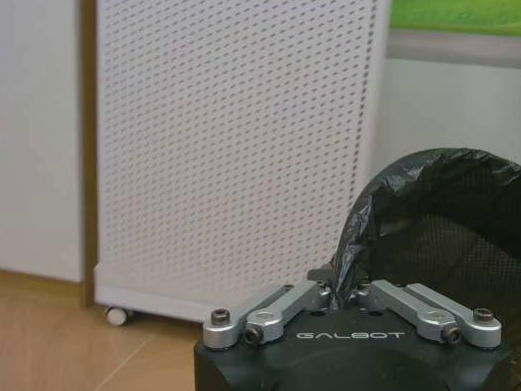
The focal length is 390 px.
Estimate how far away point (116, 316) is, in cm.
88.1
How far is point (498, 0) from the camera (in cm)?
110.4
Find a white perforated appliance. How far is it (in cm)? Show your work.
Pixel: (242, 50)
Edge pixels: (98, 129), (372, 131)
Apparent size = √((372 − 98)² + (131 − 129)²) = 274 px
True size ≈ 55.4 cm
Distance from the camera = focal length × true size ÷ apparent size = 390 × 55.4 ÷ 274 = 78.9 cm
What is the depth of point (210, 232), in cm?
79.7
